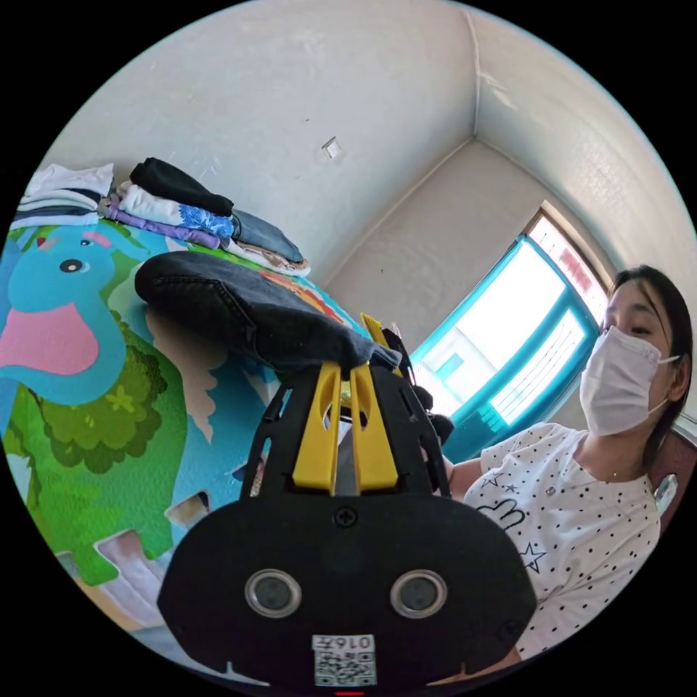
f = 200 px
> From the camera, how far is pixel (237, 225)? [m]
0.673 m
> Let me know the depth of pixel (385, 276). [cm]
206.5 cm
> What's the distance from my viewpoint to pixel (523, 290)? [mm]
1720 mm
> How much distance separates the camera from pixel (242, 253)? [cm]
73.9 cm
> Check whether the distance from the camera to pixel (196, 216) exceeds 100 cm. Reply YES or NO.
NO
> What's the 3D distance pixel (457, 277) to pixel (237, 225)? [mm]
1918 mm
